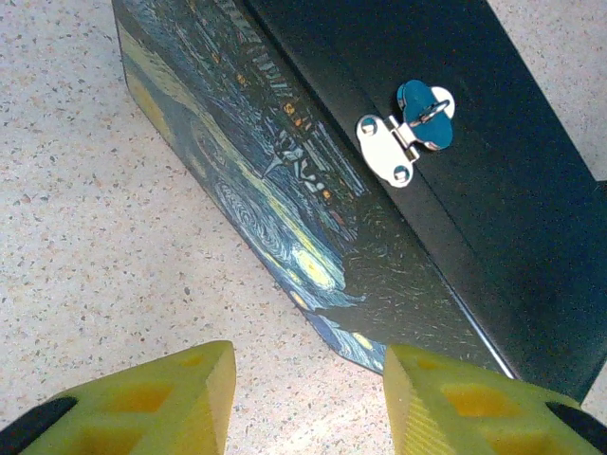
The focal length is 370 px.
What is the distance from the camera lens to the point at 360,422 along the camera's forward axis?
28.7 cm

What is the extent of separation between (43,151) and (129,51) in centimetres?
9.6

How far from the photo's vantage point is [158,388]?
0.071 metres

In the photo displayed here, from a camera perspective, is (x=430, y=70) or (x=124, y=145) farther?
(x=124, y=145)

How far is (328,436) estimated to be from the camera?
0.278 meters

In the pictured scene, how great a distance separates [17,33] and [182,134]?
0.134 metres

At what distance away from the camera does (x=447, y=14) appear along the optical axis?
0.120m

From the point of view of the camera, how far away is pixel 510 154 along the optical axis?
0.125 metres

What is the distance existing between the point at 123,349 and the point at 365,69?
0.738 ft

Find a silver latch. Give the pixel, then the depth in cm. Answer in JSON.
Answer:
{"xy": [403, 137], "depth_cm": 10.5}

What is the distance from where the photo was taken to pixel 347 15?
0.105 metres

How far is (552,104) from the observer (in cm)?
39.5

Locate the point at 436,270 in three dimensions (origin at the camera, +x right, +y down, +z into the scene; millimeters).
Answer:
(39, 13, 109)

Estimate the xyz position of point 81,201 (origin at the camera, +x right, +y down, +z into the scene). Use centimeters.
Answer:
(-14.3, -1.6, 23.6)

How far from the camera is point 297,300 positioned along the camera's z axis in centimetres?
25.9

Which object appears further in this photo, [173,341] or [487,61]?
[173,341]

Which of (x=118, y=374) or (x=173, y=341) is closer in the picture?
(x=118, y=374)

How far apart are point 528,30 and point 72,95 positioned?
44.1 centimetres
